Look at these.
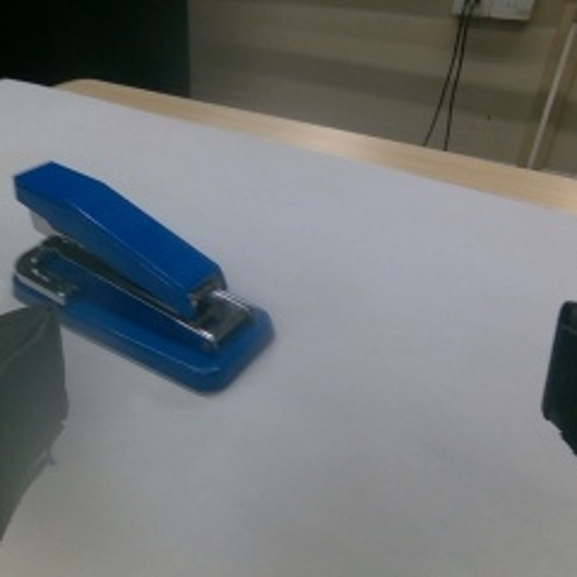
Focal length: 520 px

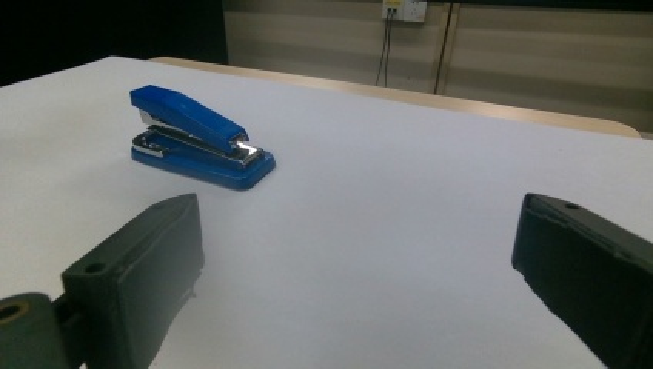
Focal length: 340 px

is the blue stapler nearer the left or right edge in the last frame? left
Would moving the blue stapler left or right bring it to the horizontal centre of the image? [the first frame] right
